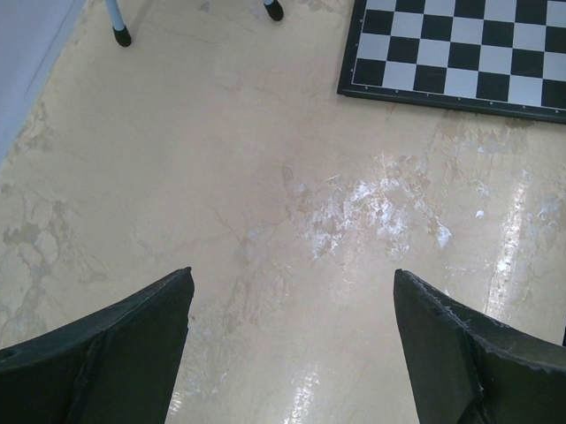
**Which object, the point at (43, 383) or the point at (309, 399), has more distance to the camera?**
point at (309, 399)

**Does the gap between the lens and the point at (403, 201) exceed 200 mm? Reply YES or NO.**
YES.

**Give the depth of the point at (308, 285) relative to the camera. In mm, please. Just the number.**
419

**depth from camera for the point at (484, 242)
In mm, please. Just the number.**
397

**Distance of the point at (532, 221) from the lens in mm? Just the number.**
393

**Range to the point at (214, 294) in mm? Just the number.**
434

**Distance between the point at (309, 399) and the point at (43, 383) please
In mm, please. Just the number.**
369

